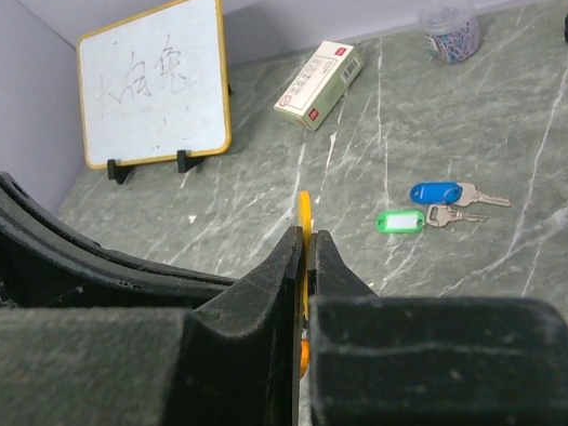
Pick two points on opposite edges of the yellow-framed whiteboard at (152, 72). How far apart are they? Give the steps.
Real size ≈ 21.2 cm
Opposite edges: (147, 12), (160, 161)
Apparent size = √((160 − 147)² + (161 − 12)²) = 150 px
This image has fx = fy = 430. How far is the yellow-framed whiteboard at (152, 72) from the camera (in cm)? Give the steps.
Depth = focal length × real size ÷ apparent size = 430 × 21.2 ÷ 150 = 60.8 cm
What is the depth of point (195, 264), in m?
0.496
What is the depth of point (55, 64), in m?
0.740
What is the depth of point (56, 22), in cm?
72.2
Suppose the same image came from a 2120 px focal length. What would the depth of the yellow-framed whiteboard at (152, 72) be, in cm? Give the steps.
Depth = focal length × real size ÷ apparent size = 2120 × 21.2 ÷ 150 = 299.6 cm
